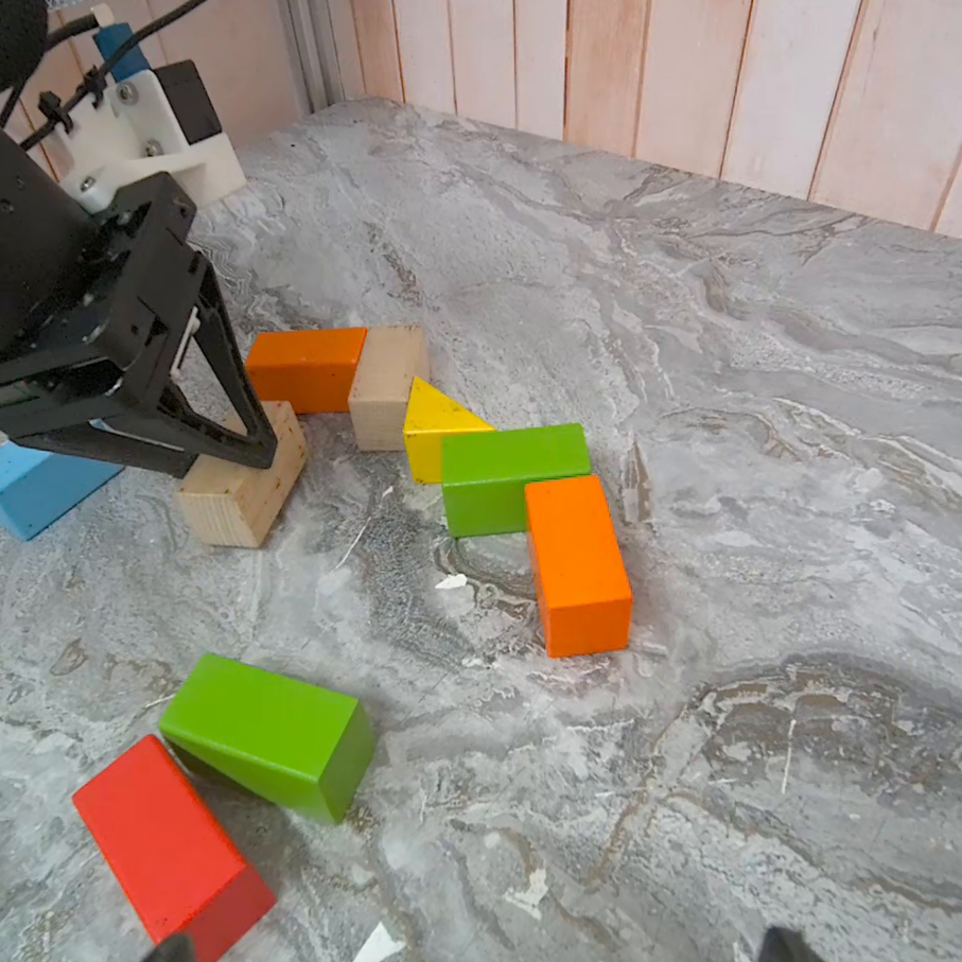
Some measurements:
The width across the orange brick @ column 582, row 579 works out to 3.1 cm.
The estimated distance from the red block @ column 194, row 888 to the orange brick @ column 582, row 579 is 14.8 cm.
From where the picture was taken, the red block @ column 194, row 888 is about 19.5 cm away.
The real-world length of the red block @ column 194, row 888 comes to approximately 6.2 cm.
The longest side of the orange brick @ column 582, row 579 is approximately 6.4 cm.
